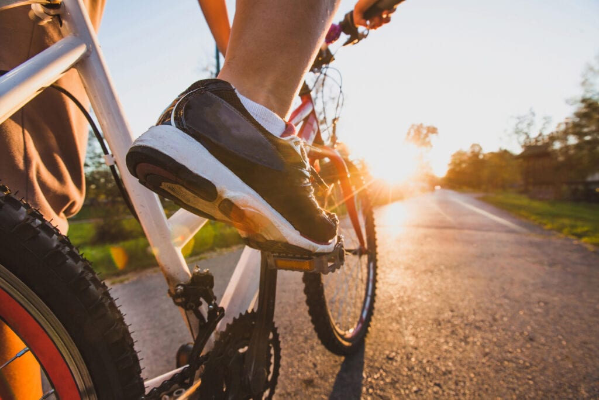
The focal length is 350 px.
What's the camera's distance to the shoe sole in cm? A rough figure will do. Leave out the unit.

42

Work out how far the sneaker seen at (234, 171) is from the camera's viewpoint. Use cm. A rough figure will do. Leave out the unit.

45

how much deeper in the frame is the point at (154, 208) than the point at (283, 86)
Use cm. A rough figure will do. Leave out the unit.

8

